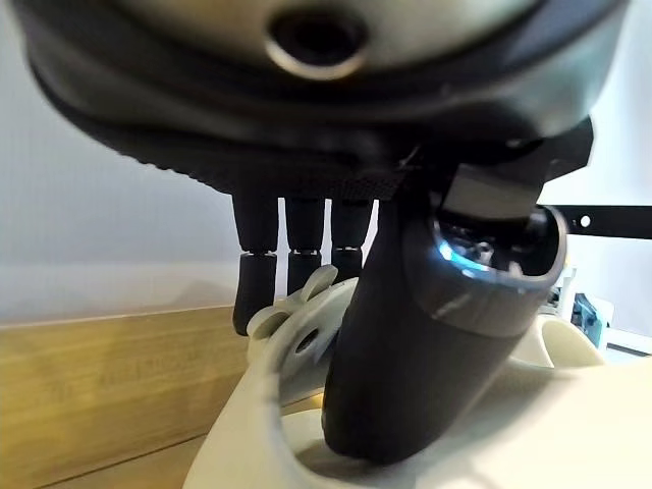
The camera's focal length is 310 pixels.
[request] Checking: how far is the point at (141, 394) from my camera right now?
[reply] 13.5 cm.
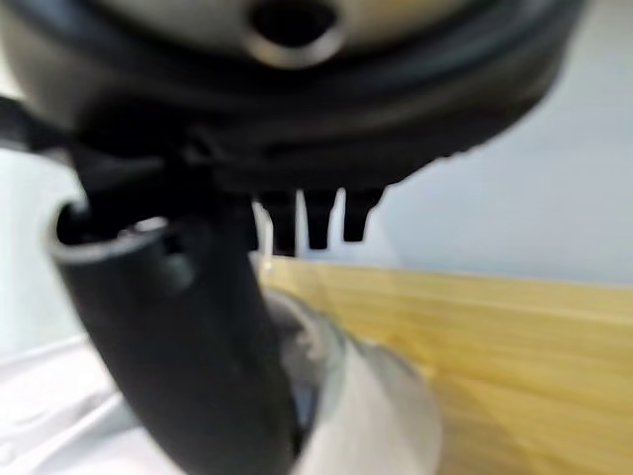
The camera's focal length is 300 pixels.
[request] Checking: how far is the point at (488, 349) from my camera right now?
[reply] 20.4 cm.
